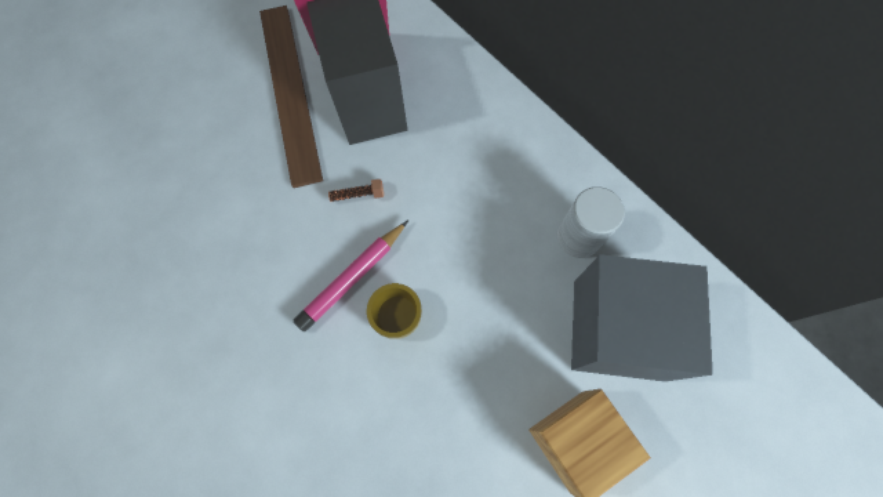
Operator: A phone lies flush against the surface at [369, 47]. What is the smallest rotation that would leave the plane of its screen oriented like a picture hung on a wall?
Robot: 90°
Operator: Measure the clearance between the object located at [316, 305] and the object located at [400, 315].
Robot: 1.8 centimetres
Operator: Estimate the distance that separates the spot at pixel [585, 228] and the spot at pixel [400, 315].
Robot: 12.4 centimetres
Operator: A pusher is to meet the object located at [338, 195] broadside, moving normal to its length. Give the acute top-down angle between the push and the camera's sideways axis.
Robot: 83°
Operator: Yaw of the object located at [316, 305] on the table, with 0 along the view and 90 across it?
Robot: 46°
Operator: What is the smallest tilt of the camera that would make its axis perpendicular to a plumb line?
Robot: 71°
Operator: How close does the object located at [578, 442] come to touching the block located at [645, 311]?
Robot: 1.2 centimetres
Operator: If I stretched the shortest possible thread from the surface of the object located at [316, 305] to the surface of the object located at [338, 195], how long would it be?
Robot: 2.3 centimetres
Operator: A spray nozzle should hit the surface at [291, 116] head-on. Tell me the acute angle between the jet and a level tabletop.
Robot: 90°
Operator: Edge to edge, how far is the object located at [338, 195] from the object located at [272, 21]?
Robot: 1.3 centimetres
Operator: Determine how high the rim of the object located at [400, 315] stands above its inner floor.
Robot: 1.7 centimetres
